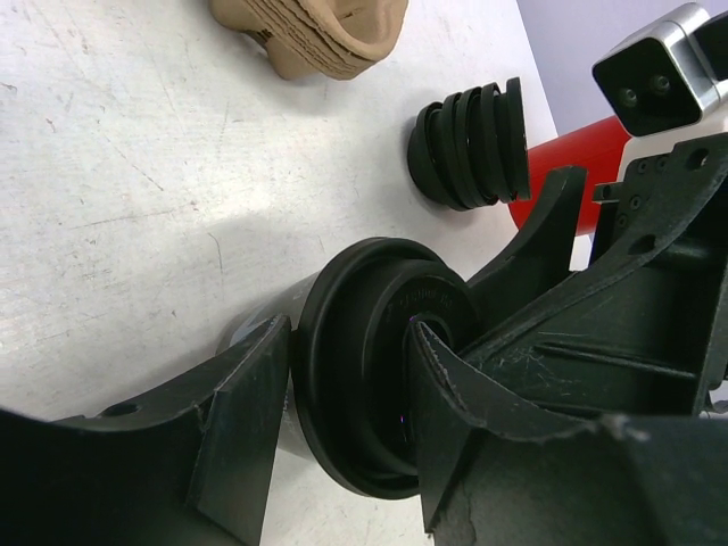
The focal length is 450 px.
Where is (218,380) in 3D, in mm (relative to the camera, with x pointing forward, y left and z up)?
(91, 29, -21)

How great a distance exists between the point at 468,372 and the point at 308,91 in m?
0.244

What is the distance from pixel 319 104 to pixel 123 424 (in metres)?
0.267

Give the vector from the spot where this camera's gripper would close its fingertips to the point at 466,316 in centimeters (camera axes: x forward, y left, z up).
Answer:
(2.0, -4.5, 0.2)

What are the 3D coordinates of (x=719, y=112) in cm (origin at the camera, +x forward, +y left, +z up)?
(17.4, -14.0, 6.5)

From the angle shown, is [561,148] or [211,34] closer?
[211,34]

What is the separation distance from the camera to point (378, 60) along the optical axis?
0.778 ft

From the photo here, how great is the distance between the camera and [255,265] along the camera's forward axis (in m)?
0.235

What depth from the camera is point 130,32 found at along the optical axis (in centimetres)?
21.0

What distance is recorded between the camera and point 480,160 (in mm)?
314

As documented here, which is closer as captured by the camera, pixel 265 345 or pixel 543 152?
pixel 265 345

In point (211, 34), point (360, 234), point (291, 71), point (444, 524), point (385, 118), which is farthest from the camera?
point (385, 118)

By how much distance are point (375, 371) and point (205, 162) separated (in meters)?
0.151

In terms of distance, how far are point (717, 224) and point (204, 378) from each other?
0.158m

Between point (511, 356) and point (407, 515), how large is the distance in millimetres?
182

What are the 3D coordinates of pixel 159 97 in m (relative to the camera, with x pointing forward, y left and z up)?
(0.215, 0.098, 0.088)

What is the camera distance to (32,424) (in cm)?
4.0

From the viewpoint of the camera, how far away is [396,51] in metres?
0.370

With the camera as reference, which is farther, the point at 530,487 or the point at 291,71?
the point at 291,71

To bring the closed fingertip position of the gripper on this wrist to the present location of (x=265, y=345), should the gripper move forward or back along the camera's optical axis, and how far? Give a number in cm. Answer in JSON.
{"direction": "back", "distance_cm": 3.2}

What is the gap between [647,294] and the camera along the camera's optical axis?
5.82 inches

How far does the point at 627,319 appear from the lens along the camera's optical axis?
5.82 inches

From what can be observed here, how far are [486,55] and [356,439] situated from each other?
19.40 inches

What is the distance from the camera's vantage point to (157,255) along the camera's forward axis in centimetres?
20.0

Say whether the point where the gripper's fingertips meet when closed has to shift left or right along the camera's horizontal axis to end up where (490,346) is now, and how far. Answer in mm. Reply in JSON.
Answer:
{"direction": "right", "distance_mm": 48}

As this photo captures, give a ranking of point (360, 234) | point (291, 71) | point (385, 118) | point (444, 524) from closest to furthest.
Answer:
point (444, 524) < point (291, 71) < point (360, 234) < point (385, 118)

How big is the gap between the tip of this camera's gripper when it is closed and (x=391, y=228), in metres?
0.181
